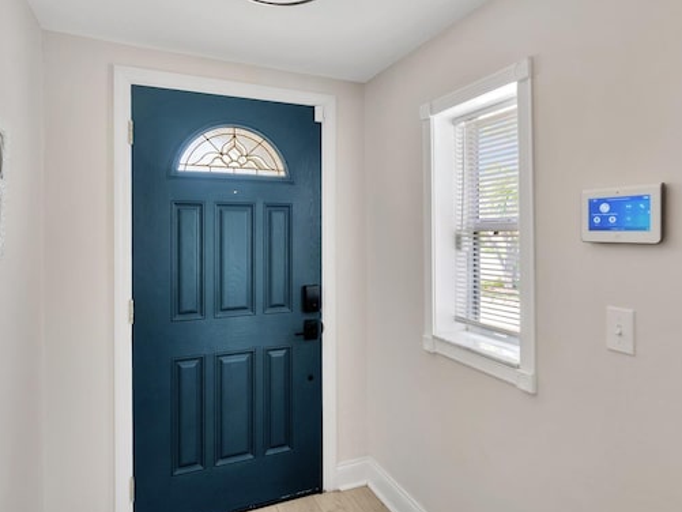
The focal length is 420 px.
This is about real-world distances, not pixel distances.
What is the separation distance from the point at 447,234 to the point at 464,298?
12.1 inches

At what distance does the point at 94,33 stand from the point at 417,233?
68.5 inches

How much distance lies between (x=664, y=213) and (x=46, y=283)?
7.42 feet

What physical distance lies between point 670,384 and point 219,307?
1.81 meters

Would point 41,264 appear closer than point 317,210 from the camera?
Yes

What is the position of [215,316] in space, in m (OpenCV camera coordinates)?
(-0.64, 0.31, 2.16)

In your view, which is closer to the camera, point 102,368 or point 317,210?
point 102,368

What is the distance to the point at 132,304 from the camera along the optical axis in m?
1.99

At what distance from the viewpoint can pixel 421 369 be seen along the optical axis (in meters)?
2.07

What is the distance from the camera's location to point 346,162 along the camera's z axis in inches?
96.6

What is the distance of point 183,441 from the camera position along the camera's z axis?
2.12 meters

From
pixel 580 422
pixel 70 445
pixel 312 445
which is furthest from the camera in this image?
pixel 312 445

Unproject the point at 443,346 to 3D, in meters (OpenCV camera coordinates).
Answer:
(0.45, 0.40, 1.91)

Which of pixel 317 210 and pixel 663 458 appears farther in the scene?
pixel 317 210

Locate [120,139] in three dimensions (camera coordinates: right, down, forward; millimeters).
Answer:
(-1029, -544, 1932)

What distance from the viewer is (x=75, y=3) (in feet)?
5.28

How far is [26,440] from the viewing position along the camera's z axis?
62.9 inches

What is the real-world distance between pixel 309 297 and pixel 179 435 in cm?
95

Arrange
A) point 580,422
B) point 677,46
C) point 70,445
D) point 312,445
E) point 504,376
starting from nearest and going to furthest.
point 677,46 → point 580,422 → point 504,376 → point 70,445 → point 312,445

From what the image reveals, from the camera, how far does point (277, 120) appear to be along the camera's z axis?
88.9 inches

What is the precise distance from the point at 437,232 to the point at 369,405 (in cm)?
118

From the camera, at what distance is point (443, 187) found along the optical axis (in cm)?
196

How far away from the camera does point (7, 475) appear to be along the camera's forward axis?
139cm
